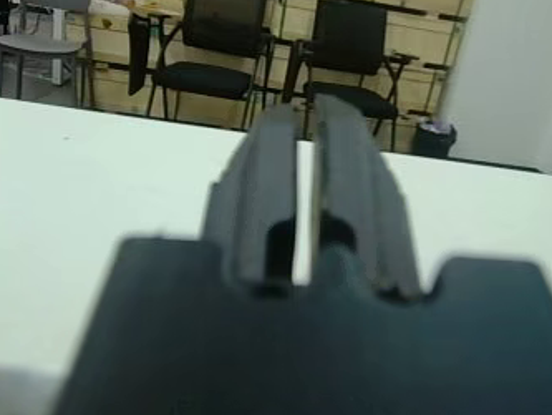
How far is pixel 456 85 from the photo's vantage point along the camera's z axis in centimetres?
268.9

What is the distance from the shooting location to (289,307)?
5.9 centimetres

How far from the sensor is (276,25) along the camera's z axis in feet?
9.219

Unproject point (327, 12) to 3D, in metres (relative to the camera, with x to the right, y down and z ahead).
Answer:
(0.283, -1.075, 2.596)

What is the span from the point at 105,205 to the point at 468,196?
40.1 cm

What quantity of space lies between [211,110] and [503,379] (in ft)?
9.595

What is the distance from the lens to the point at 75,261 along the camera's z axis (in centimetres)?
35.1

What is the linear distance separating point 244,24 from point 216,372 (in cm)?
276.8

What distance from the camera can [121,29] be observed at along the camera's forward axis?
2719mm

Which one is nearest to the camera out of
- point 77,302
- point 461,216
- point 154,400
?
point 154,400

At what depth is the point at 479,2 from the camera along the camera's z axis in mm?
2497

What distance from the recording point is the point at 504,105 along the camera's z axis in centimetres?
267.5

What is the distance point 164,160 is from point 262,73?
237.8 cm

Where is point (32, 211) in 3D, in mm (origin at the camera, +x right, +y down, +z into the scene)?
(-194, 2, 402)

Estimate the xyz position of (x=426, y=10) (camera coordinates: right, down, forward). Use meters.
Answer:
(0.869, -1.131, 2.687)

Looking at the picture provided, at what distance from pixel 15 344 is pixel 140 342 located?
0.258 metres

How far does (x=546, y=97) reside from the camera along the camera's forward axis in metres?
2.615

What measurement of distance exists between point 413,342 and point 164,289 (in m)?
0.030

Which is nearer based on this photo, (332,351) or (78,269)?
(332,351)

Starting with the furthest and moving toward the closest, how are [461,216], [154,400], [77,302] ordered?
[461,216] → [77,302] → [154,400]

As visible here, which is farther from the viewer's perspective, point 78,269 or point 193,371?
point 78,269

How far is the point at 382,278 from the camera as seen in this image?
0.225 feet

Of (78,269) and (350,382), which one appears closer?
(350,382)
